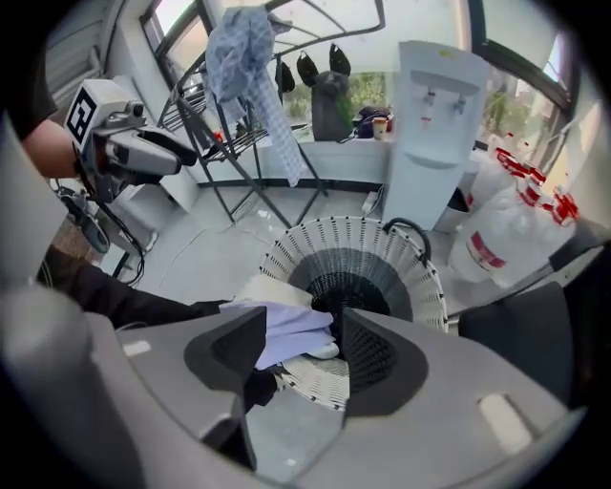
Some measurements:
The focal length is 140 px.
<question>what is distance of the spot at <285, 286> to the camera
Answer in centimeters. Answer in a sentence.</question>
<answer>From where the picture was taken, the spot at <285, 286> is about 35.3 cm away.</answer>
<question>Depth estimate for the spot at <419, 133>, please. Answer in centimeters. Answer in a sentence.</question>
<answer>Relative to the camera, the spot at <419, 133> sits at a depth of 36.5 cm.</answer>
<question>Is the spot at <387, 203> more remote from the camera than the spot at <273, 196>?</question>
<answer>no</answer>
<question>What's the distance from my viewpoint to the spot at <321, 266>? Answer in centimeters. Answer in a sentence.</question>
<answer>The range from the camera to the spot at <321, 266> is 54.6 cm.</answer>
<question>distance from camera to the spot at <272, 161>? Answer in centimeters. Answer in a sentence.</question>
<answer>Judging by eye, the spot at <272, 161> is 104.8 cm from the camera.</answer>
